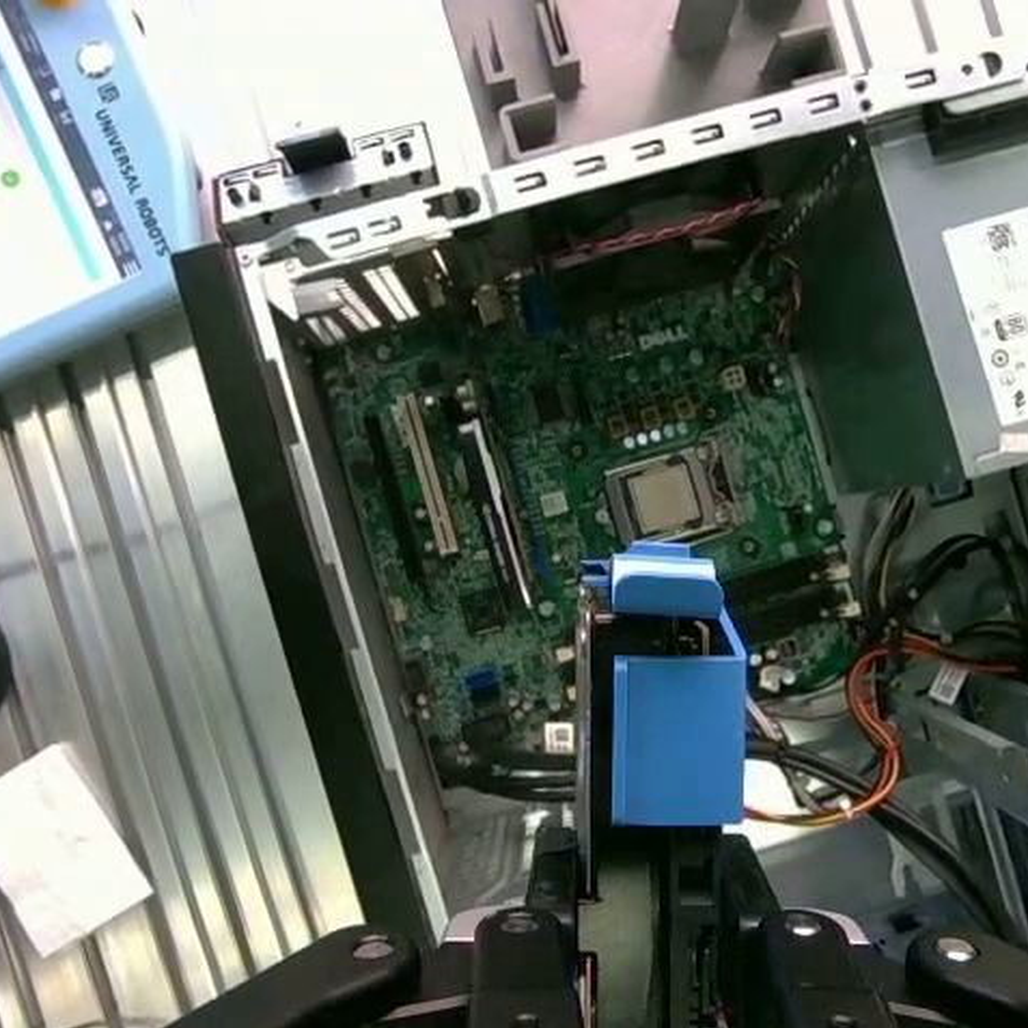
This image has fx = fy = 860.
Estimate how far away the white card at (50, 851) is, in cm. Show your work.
Physical size ≈ 9.7 cm
Edges: (5, 776), (98, 928)
Apparent size = √((98 − 5)² + (928 − 776)²) = 178 px
Depth = focal length × physical size ÷ apparent size = 860 × 9.7 ÷ 178 = 46.9 cm
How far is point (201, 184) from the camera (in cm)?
44.2
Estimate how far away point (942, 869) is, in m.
0.36
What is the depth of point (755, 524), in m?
0.46
